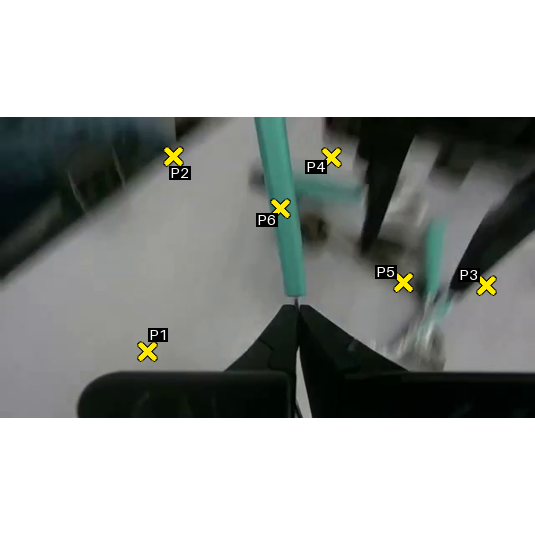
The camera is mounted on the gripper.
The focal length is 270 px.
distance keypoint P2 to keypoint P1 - 19.4 cm
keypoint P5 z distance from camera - 28.1 cm
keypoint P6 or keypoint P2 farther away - Keypoint P2
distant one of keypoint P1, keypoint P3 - Keypoint P3
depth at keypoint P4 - 33.7 cm
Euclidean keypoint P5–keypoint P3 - 11.5 cm
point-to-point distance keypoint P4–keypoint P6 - 27.5 cm
